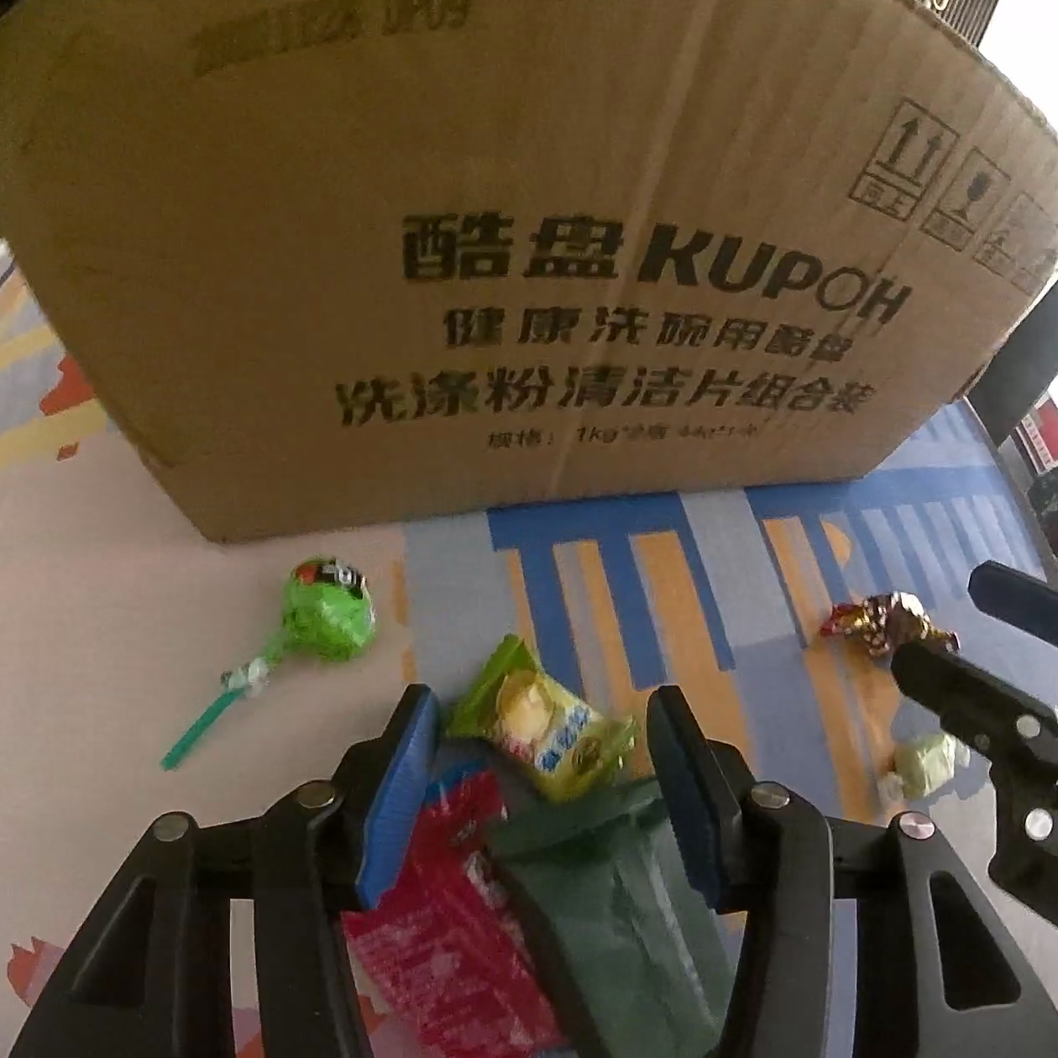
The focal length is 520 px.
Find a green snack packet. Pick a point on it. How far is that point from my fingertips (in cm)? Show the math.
Where the fingertips would meet: pixel (543, 701), depth ≈ 13.1 cm
Green snack packet: pixel (515, 706), depth ≈ 11.3 cm
Forward = object depth − fingertip depth = 11.3 − 13.1 = -1.8 cm
Right of the fingertips ≈ -0.6 cm
Down from the fingertips ≈ -0.3 cm
Straight-line distance = √(forward² + right² + down²) = √((-1.8)² + (-0.6)² + (-0.3)²) = 1.9 cm
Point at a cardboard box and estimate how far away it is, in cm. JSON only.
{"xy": [365, 259], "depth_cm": 6.3}
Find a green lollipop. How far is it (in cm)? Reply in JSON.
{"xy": [328, 615], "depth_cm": 10.9}
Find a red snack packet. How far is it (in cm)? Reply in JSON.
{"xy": [440, 945], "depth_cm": 8.7}
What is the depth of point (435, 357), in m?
0.086
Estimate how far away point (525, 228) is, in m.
0.064
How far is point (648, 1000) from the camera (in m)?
0.083
